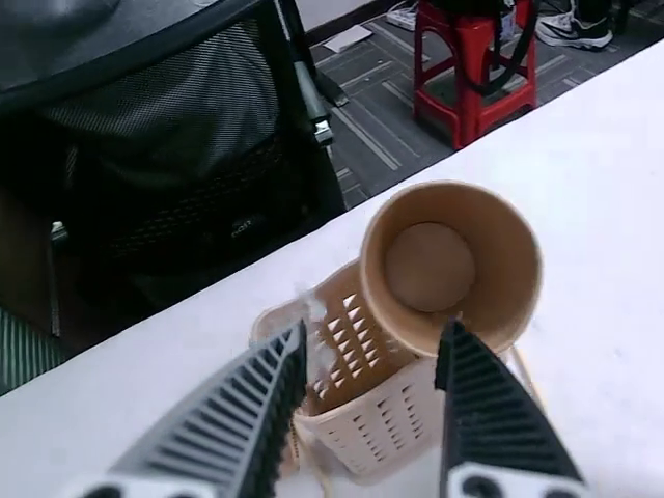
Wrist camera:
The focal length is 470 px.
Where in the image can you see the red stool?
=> (473, 62)
